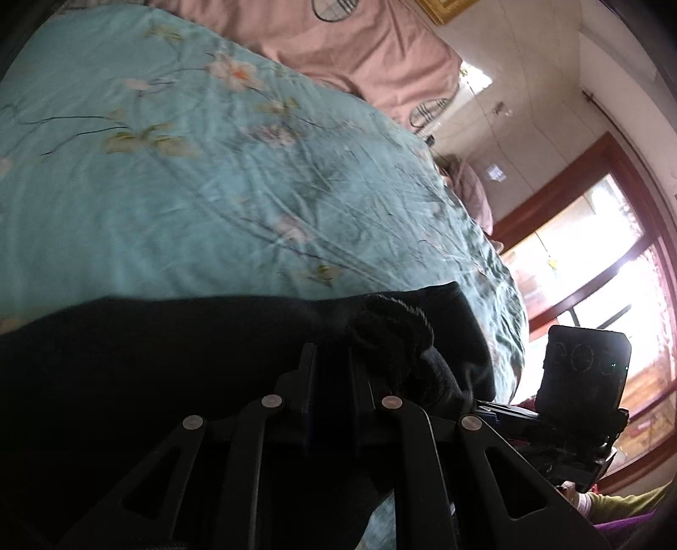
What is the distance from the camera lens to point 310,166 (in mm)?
264

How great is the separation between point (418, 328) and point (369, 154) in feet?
1.13

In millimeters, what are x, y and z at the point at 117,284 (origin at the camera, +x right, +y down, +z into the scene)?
(-110, 0, 100)

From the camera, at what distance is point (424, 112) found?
67.7 centimetres

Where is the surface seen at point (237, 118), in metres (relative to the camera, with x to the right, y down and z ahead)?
(-0.106, -0.186, 0.235)

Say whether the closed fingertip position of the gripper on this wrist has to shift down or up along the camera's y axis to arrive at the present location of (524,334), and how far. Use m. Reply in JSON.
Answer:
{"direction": "down", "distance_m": 0.068}

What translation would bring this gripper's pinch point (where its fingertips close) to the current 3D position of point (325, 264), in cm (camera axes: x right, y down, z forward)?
(-0.5, -5.1, 7.6)

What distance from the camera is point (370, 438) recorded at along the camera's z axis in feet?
0.21

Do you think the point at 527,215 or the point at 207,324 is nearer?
the point at 207,324

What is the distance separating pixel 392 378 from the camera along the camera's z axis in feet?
0.35

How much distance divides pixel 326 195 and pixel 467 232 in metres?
0.40

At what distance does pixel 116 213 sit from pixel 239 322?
105 mm

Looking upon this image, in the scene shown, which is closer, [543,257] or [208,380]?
[208,380]

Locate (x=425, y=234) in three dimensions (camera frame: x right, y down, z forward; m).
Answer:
(0.133, -0.073, 0.354)

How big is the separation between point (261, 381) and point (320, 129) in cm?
34.0

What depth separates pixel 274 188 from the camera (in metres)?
0.21

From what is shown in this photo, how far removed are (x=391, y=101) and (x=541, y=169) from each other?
1.53m

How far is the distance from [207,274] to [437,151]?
1.50 metres

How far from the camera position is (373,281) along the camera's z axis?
8.73 inches

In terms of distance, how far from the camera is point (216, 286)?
0.470 feet

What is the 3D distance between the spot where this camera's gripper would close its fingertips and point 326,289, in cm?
7.0

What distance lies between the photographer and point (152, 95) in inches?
6.32

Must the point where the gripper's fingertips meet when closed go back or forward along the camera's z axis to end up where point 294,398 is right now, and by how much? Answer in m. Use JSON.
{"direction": "back", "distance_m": 0.053}

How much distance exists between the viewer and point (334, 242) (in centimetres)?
22.5

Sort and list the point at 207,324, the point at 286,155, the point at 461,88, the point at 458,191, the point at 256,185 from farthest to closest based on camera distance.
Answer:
the point at 458,191, the point at 461,88, the point at 286,155, the point at 256,185, the point at 207,324

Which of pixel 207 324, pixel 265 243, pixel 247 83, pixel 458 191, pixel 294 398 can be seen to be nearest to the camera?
pixel 294 398

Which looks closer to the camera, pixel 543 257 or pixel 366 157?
pixel 366 157
